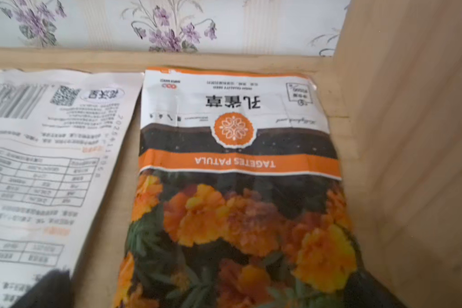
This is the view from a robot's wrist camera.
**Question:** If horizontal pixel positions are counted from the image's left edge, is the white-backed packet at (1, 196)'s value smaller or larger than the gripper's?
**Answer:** Smaller.

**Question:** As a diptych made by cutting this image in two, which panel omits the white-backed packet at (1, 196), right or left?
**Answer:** Right.

